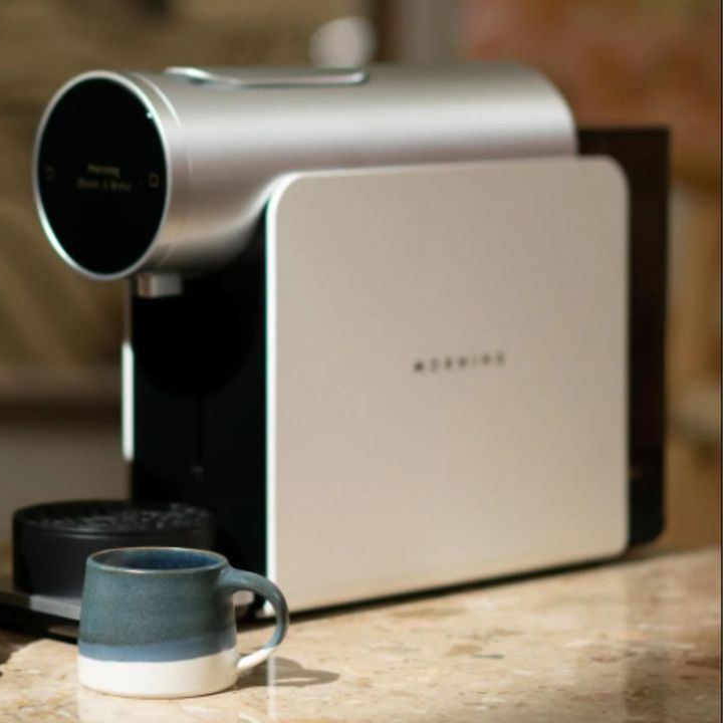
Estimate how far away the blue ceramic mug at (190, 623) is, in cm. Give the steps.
Opposite edges: (79, 620), (289, 620)
True size: about 9.4 cm
Size in the image = 289 - 79 = 210 px
Focal length: about 3310 px
Depth = focal length * true size / size in the image = 3310 * 9.4 / 210 = 148.2 cm
